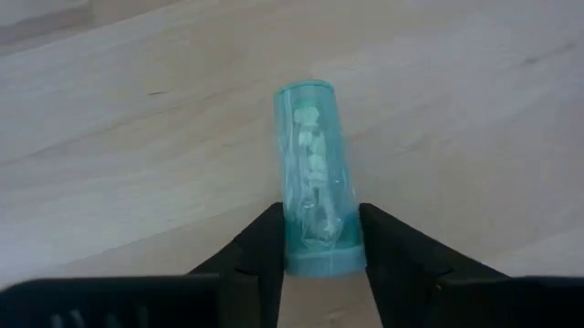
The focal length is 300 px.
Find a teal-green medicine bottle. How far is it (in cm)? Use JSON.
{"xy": [325, 254], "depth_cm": 8.9}
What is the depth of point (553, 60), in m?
0.116
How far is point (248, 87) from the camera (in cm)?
12.0
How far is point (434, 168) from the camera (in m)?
0.111
